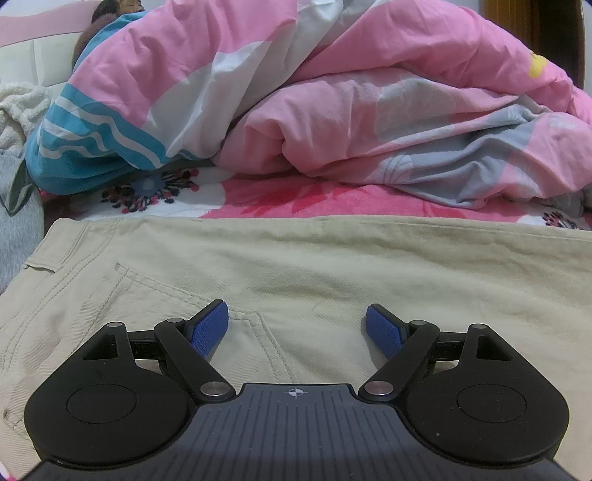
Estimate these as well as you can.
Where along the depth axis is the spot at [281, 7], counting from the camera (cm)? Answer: 18.1 centimetres
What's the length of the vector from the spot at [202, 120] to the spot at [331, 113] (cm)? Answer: 12.2 centimetres
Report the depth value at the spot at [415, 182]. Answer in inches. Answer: 11.1 inches
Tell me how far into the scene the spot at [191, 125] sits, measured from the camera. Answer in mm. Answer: 235 millimetres
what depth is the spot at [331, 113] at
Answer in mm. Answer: 237 millimetres
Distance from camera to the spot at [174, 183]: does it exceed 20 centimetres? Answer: yes
